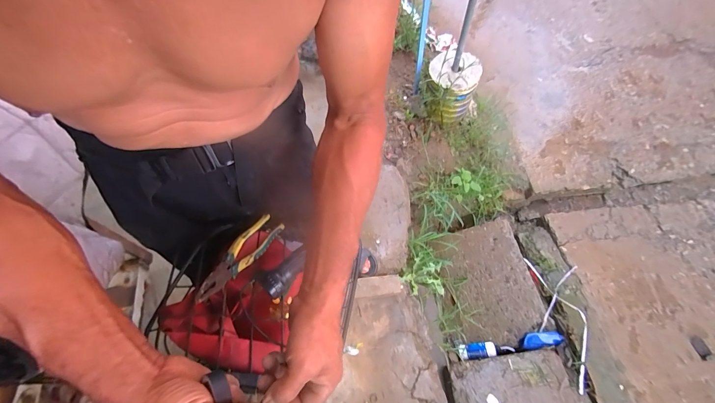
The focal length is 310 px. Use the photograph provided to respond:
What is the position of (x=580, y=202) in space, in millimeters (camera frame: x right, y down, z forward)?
(1375, 5, 1902)

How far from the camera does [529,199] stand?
1.87 metres

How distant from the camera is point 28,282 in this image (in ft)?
0.88

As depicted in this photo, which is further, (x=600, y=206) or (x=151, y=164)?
(x=600, y=206)

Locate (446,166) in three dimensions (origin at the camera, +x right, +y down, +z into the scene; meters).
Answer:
(0.510, -0.202, 1.778)

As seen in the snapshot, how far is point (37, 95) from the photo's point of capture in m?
0.23

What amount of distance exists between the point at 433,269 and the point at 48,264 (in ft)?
4.44

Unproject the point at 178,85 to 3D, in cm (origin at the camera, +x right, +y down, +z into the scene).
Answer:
(-15.6, -10.1, 27.0)

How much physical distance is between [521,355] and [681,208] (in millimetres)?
1384

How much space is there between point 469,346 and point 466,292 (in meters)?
0.26

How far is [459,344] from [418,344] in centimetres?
33.9

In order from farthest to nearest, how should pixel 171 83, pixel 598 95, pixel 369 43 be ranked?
1. pixel 598 95
2. pixel 369 43
3. pixel 171 83

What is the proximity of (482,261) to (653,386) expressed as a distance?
833 millimetres

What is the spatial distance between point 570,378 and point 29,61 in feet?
6.01

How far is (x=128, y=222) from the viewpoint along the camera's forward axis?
0.55 meters

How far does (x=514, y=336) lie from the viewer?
4.736ft

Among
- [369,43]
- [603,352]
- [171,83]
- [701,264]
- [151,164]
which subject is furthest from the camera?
[701,264]

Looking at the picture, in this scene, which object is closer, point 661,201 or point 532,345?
point 532,345

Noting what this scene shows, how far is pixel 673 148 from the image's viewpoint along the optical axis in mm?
2041

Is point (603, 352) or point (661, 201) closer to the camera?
point (603, 352)

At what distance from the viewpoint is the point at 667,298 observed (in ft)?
4.99

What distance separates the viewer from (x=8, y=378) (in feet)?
1.46

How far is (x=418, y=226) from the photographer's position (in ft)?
5.67
